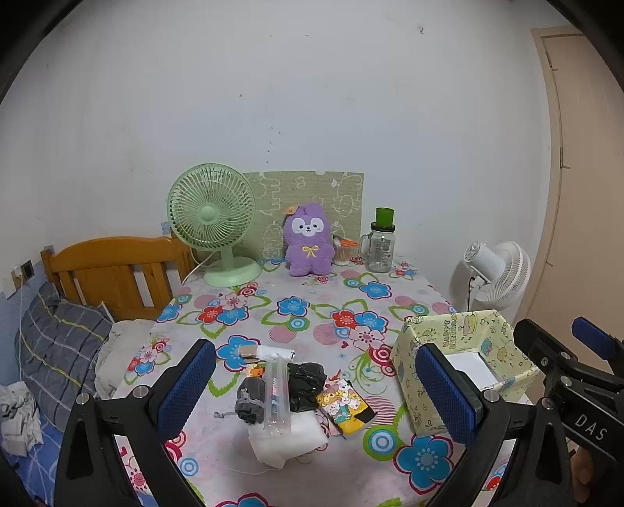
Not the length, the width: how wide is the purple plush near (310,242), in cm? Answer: About 13.8 centimeters, judging by the image.
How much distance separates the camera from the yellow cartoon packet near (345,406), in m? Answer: 0.272 meters or so.
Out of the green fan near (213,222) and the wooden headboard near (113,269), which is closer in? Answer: Going with the green fan.
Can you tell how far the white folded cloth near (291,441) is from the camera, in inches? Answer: The camera is 9.2 inches from the white folded cloth near (291,441).
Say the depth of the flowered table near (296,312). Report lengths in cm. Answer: Depth: 52.0 centimeters.
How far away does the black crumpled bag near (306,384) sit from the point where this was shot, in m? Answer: Roughly 0.288 meters.
